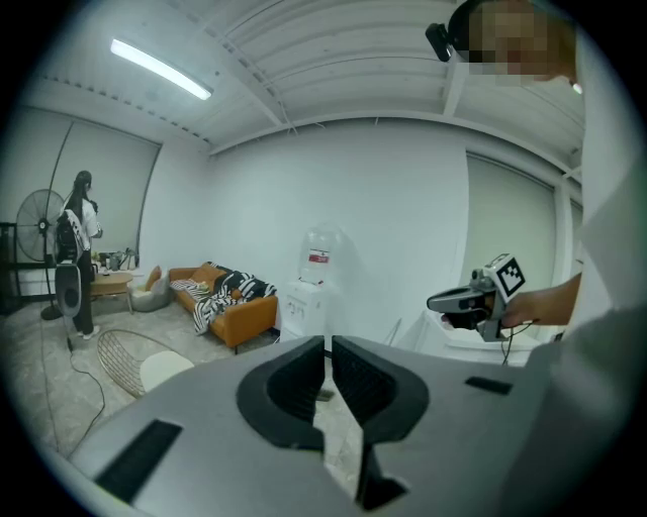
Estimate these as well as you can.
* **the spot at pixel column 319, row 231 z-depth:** 1.3 meters
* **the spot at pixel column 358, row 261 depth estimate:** 1.4 meters
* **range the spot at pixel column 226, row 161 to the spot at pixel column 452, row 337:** 3.8 meters
